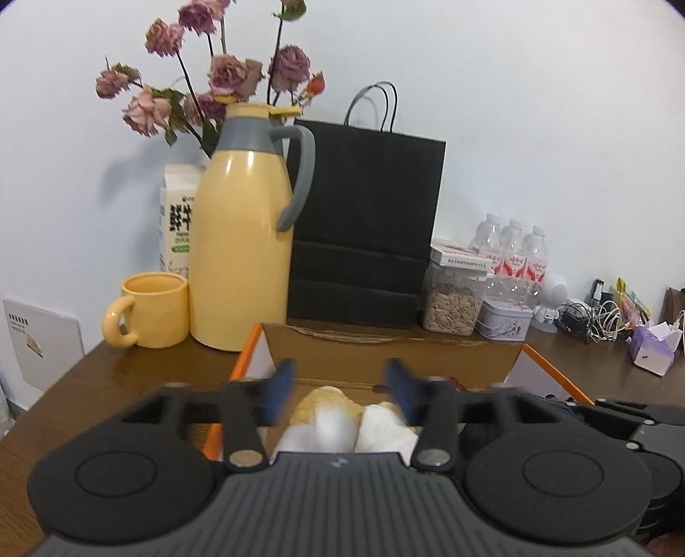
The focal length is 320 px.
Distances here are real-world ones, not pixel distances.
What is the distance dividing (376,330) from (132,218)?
563 mm

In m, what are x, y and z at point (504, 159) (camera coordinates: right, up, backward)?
(0.350, 0.270, -0.579)

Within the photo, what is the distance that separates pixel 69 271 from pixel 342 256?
2.315ft

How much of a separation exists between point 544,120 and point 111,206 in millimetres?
1003

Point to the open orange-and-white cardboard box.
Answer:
(552,364)

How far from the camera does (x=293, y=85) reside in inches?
15.05

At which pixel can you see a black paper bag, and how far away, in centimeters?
(364, 223), 50.5 centimeters

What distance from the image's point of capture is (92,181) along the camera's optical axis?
1.799ft

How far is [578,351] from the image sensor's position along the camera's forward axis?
1.745ft

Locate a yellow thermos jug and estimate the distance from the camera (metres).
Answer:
(240, 240), 0.356 metres

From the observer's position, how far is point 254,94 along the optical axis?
1.266 ft

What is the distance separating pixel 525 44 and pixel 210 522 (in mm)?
879

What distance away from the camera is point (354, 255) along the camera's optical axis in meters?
0.515

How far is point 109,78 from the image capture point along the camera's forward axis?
33.3 cm

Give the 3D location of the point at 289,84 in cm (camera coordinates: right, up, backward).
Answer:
(-7.1, 28.1, -37.8)

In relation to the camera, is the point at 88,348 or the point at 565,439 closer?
the point at 565,439

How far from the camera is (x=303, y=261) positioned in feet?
1.691

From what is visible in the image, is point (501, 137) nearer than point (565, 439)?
No

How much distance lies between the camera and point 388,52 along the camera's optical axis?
1.665 feet

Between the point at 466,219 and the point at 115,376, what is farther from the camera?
the point at 466,219
